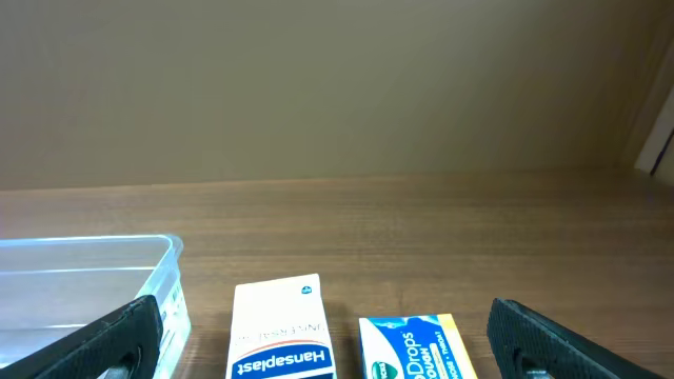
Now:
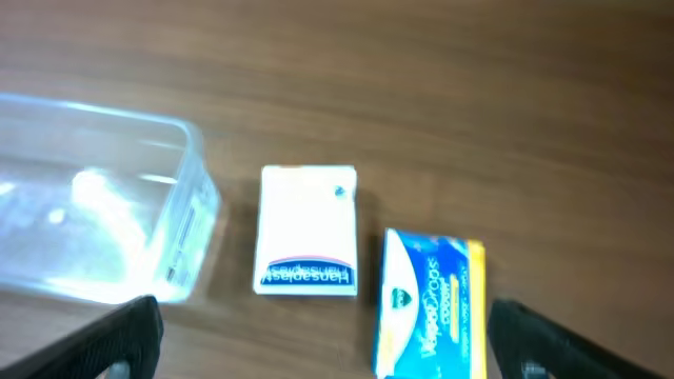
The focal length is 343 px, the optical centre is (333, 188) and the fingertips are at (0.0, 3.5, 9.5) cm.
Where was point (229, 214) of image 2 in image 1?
[199, 344]
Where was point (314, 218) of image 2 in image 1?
[285, 312]
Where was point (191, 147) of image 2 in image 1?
[172, 248]
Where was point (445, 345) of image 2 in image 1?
out of view
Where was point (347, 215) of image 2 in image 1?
[316, 306]
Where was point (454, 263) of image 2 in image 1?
[428, 331]
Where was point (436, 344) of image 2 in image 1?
out of view
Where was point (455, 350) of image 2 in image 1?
out of view
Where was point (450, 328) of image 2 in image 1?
out of view
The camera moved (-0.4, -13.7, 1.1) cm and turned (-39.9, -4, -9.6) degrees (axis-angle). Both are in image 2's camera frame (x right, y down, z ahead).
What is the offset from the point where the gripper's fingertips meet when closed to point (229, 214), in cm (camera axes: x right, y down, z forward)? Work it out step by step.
Same point in image 1: (199, 344)
Lens distortion: small
With the camera's turn undone = (199, 344) rotated by (39.9, 4, 9.6) degrees = (228, 72)
Shift in y = 72 − 214 = -142 px
Pixels from centre = 72 − 188 = -116 px
Depth = (focal length × move down − pixels from centre × move ahead) ÷ shift = (343 × (-13.7) − (-116) × 1.1) ÷ (-142) = (-4699.1 − (-127.6)) ÷ (-142) = -4571.5 ÷ (-142) = 32.2 cm
Right of the camera = (x − centre x) × depth ÷ focal length = (229 − 333) × 32.2 ÷ 343 = -9.8 cm
Down from the camera = (y − centre y) × depth ÷ focal length = (214 − 188) × 32.2 ÷ 343 = 2.4 cm
From the fingertips = (right, down, depth) − fingertips = (-9.8, 2.4, 32.2) − (0.0, 3.5, 9.5) = (-9.8, -1.1, 22.7) cm
Between the fingers? no
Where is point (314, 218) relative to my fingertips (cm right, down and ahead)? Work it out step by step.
Same point in image 1: (285, 312)
Lens distortion: small
With the camera's turn undone = (285, 312) rotated by (39.9, 4, 9.6) degrees = (311, 56)
Shift in y = 56 − 218 = -162 px
Pixels from centre = 56 − 188 = -132 px
Depth = (focal length × move down − pixels from centre × move ahead) ÷ shift = (343 × (-13.7) − (-132) × 1.1) ÷ (-162) = (-4699.1 − (-145.2)) ÷ (-162) = -4553.9 ÷ (-162) = 28.1 cm
Right of the camera = (x − centre x) × depth ÷ focal length = (314 − 333) × 28.1 ÷ 343 = -1.6 cm
Down from the camera = (y − centre y) × depth ÷ focal length = (218 − 188) × 28.1 ÷ 343 = 2.5 cm
From the fingertips = (right, down, depth) − fingertips = (-1.6, 2.5, 28.1) − (0.0, 3.5, 9.5) = (-1.6, -1.0, 18.6) cm
Between the fingers? no
